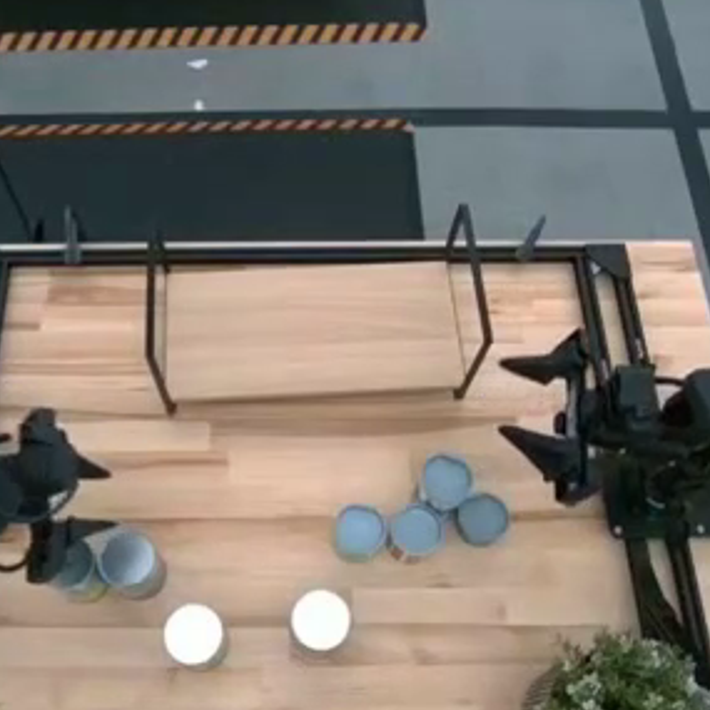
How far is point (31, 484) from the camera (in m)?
0.769
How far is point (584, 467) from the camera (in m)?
0.756
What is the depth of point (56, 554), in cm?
77.4
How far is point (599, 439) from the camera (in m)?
0.800
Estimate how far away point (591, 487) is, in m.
0.751
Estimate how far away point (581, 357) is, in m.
0.822
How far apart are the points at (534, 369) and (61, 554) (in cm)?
51.7
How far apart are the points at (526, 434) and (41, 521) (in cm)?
49.6
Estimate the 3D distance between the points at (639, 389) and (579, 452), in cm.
8.8
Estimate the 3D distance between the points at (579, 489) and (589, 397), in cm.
11.5
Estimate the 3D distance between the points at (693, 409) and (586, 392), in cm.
10.1
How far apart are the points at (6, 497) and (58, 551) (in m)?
0.102
